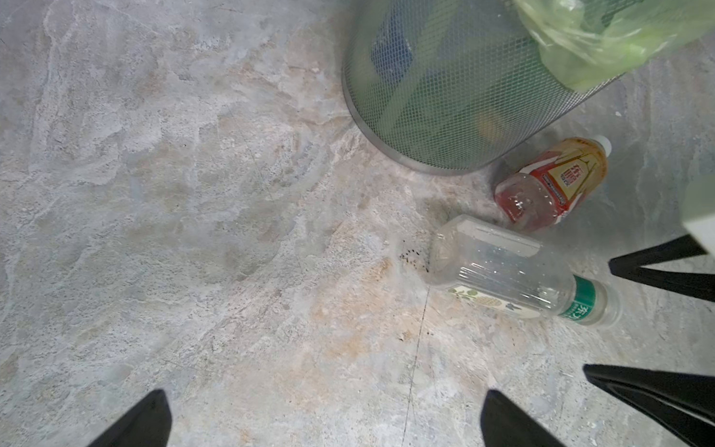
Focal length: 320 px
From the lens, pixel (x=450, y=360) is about 303 millimetres away.
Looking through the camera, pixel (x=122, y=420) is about 73 millimetres away.
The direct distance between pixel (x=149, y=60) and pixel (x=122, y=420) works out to 350 millimetres.
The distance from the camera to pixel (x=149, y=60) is 311 millimetres.
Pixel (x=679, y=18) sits 169 millimetres from the camera.
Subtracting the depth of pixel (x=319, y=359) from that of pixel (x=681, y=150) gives 200 millimetres.
